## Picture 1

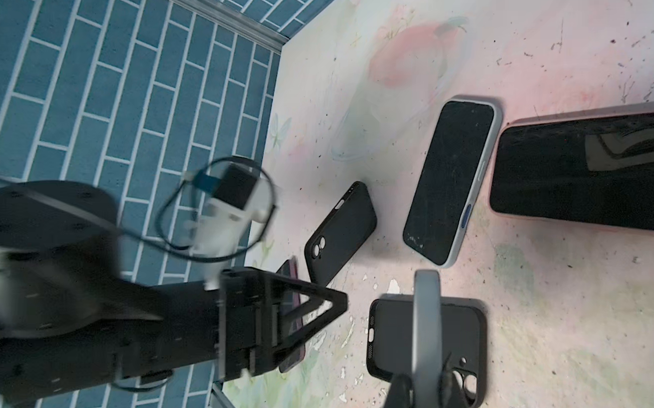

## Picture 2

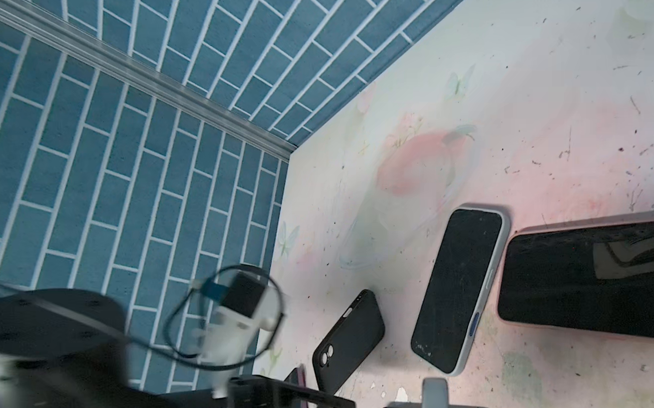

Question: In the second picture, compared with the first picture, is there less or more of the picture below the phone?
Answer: less

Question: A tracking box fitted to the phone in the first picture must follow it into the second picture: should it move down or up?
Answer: down

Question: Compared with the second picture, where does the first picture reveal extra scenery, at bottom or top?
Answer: bottom

